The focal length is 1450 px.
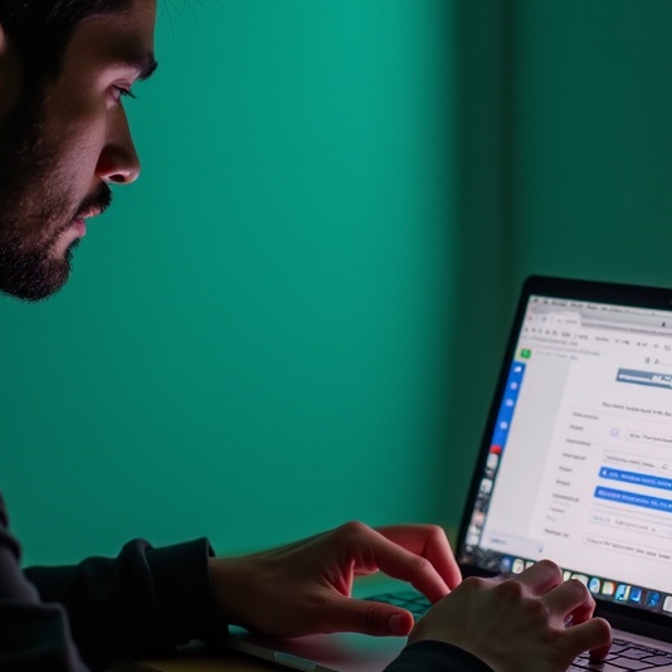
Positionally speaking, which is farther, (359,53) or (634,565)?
(359,53)

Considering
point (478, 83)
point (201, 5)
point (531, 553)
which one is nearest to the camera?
point (531, 553)

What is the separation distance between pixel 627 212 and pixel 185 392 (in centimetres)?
75

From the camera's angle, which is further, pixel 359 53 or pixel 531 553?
pixel 359 53

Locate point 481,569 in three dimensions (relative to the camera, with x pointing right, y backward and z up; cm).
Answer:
(13, -133, -21)

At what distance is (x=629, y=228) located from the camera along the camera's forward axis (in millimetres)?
2242

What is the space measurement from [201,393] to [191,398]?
0.06 feet

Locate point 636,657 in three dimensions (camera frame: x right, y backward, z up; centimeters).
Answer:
(22, -109, -24)

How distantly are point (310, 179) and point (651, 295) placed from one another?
0.98 meters

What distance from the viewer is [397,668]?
88 centimetres

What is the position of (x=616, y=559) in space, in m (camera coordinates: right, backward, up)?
(0.23, -1.22, -0.19)

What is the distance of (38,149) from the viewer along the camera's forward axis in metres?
0.92

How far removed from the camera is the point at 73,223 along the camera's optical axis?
101 cm

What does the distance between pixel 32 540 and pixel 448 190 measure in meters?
0.93

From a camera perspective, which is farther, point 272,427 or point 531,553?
point 272,427

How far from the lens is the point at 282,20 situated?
82.9 inches

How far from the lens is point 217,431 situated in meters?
2.07

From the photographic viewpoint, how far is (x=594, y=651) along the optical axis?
3.48 feet

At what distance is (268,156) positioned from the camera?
2.11 metres

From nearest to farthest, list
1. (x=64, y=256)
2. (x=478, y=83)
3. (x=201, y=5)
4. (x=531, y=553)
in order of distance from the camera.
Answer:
(x=64, y=256) < (x=531, y=553) < (x=201, y=5) < (x=478, y=83)

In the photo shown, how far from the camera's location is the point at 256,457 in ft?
6.97

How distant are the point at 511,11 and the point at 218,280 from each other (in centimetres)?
75

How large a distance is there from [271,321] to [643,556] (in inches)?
40.0
